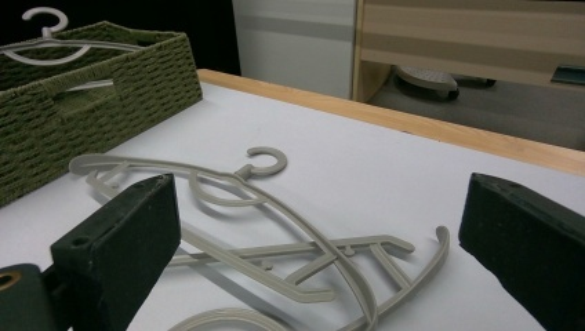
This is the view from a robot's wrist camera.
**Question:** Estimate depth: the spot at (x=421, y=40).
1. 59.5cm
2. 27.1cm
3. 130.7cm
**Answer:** 3. 130.7cm

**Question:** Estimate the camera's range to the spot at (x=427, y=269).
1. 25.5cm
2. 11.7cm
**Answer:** 1. 25.5cm

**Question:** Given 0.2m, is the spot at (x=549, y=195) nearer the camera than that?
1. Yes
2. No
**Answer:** 2. No

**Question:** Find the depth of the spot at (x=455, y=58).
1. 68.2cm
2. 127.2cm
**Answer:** 2. 127.2cm

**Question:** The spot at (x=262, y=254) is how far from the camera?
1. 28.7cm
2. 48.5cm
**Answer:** 1. 28.7cm

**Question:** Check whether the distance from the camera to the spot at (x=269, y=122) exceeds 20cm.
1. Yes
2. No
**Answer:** 1. Yes

